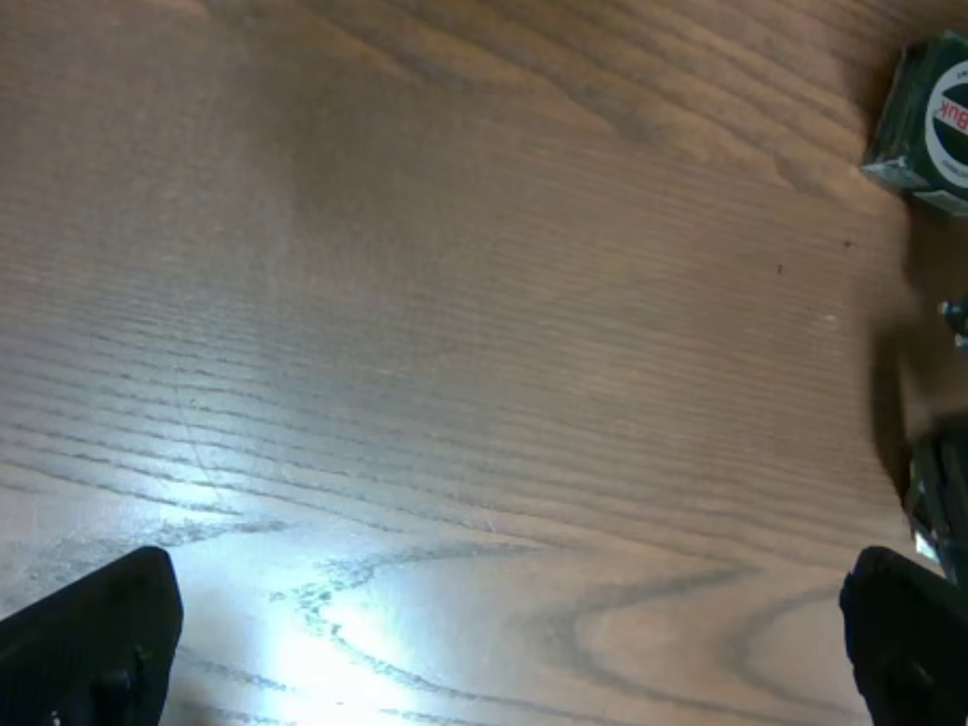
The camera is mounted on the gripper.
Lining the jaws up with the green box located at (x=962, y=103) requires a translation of 8.0 inches right and 1.3 inches up.
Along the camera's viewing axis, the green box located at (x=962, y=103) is 12.1 inches out.
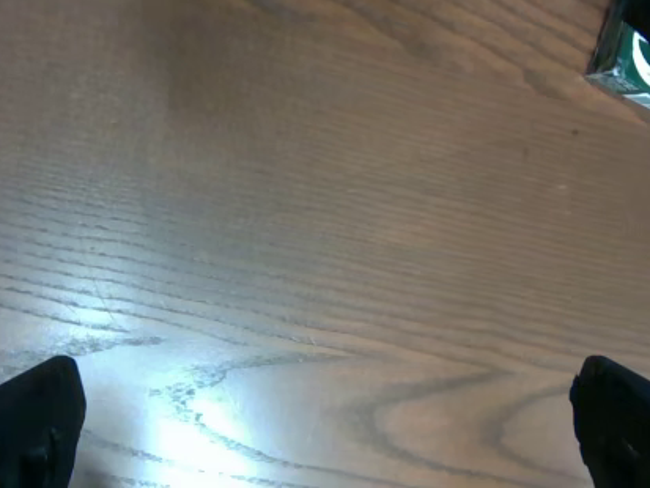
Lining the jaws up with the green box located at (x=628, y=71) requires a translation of 7.2 inches right and 0.4 inches up.
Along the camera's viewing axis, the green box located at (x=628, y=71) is 12.0 inches out.
